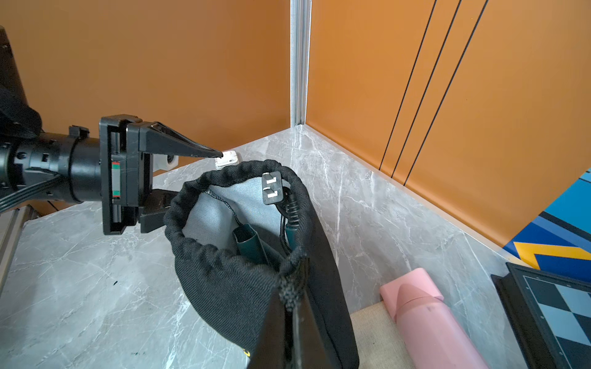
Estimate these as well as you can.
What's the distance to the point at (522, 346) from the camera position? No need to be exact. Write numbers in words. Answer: Twenty-seven centimetres
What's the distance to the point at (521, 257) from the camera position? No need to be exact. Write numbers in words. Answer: Thirty-seven centimetres
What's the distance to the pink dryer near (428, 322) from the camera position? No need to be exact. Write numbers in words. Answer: Twenty-three centimetres
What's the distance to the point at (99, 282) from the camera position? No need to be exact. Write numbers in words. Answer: Thirty-three centimetres
